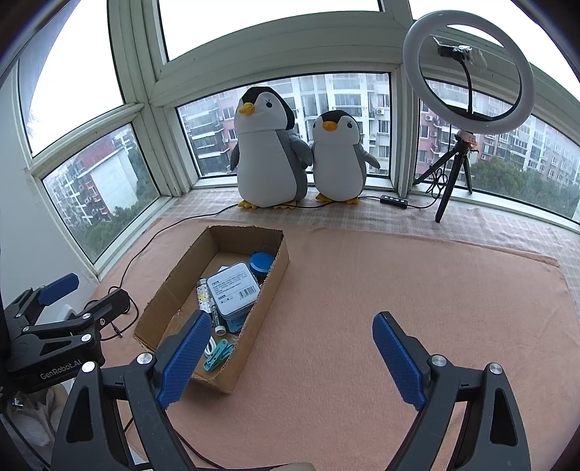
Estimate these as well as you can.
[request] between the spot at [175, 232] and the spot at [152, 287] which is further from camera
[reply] the spot at [175, 232]
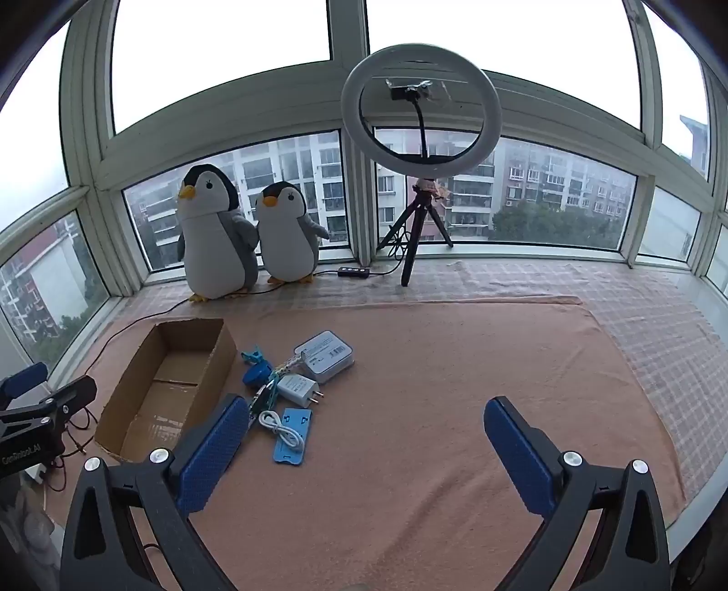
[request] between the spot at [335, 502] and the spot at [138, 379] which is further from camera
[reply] the spot at [138, 379]
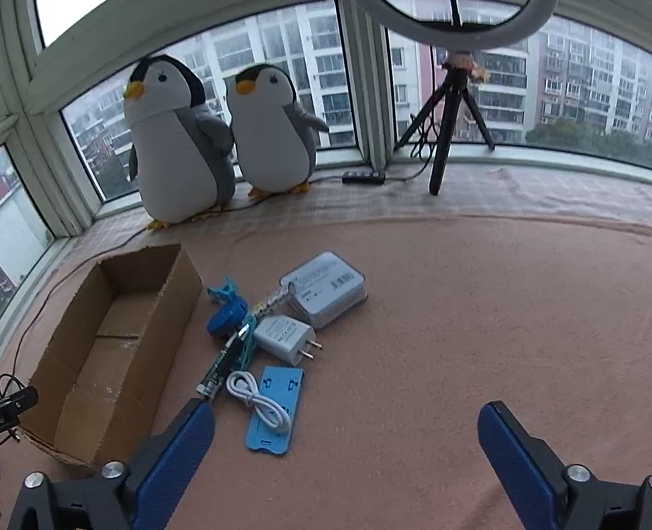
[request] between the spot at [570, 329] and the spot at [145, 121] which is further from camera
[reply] the spot at [145, 121]
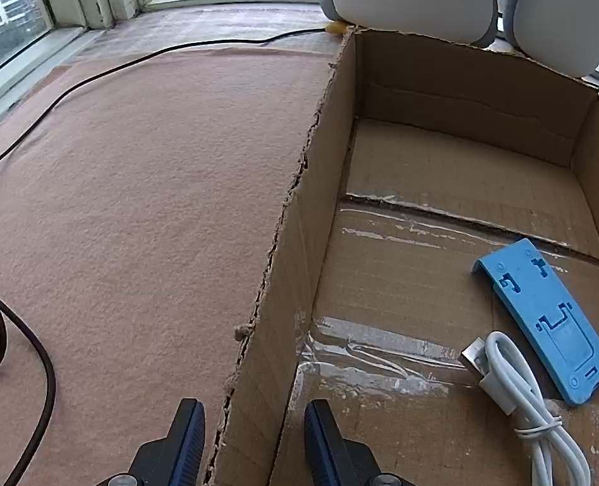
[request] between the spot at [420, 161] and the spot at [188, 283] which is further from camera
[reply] the spot at [420, 161]
